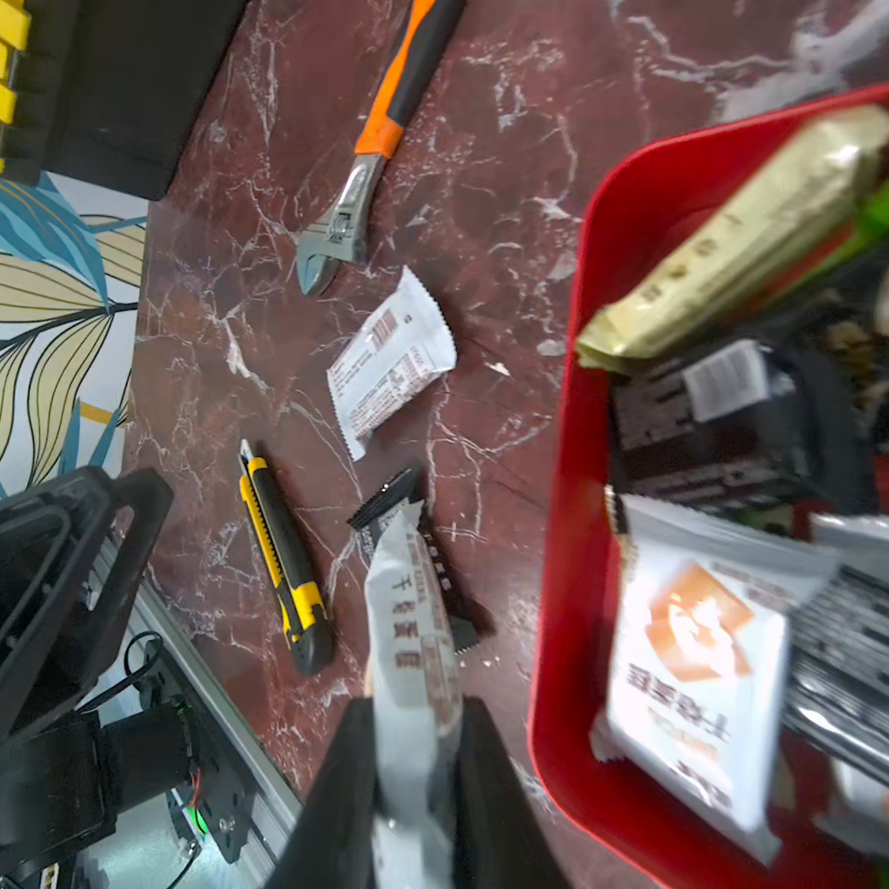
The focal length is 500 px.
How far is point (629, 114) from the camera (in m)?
0.195
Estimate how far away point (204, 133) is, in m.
0.438
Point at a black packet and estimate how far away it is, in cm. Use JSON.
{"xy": [397, 495], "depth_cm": 26.4}
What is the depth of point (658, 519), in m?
0.156
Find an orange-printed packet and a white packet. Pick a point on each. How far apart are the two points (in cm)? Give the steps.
Orange-printed packet: at (713, 581), depth ≈ 14.0 cm
White packet: at (397, 356), depth ≈ 25.6 cm
Gap in the image plane ≈ 11.9 cm
Depth gap = 25.6 - 14.0 = 11.6 cm
Straight-line distance = √(gap in the image plane² + depth gap²) = √(11.9² + 11.6²) = 16.6 cm
